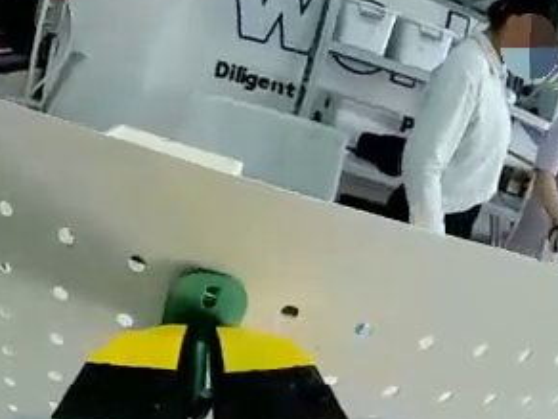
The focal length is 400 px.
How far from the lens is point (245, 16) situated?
2351 millimetres

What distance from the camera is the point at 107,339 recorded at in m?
0.135

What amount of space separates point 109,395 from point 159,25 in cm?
258.3

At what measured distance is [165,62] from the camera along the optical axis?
8.071 feet

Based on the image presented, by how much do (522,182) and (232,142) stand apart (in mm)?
2342

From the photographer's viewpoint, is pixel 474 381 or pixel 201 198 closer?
pixel 201 198

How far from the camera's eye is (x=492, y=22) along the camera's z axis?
3.201ft

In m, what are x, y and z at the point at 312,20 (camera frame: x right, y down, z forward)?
(0.248, -1.170, 2.355)

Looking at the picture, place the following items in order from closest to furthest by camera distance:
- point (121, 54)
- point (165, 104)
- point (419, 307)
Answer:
1. point (419, 307)
2. point (121, 54)
3. point (165, 104)

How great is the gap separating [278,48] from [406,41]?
2.914 feet

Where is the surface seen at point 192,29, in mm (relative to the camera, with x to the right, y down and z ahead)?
(-538, -1156, 2383)

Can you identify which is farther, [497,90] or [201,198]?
[497,90]

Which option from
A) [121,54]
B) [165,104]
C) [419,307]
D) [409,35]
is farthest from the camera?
[165,104]

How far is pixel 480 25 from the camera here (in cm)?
236.1

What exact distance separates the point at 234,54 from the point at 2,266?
254.3 centimetres

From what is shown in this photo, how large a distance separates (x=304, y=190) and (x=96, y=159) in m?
1.009

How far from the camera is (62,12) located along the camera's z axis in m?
2.043

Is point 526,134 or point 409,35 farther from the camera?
point 526,134

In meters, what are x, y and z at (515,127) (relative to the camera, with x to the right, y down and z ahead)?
(1.624, -0.457, 2.371)

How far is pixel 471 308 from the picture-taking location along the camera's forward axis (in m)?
0.126

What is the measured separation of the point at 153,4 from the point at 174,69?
480 millimetres

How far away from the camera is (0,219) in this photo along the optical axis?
118 millimetres

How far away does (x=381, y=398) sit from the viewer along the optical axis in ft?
0.466
